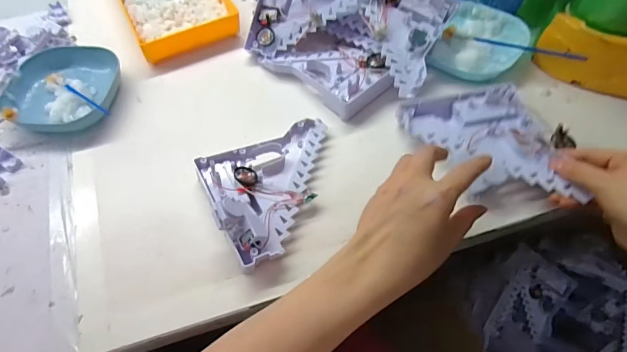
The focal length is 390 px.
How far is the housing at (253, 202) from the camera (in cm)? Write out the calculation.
Edge pixels: (198, 178), (327, 131)
True size: about 14.1 cm
Size in the image = sqrt((327 - 198)^2 + (178 - 131)^2) = 137 px
Distance = focal length * true size / size in the image = 390 * 14.1 / 137 = 40.1 cm
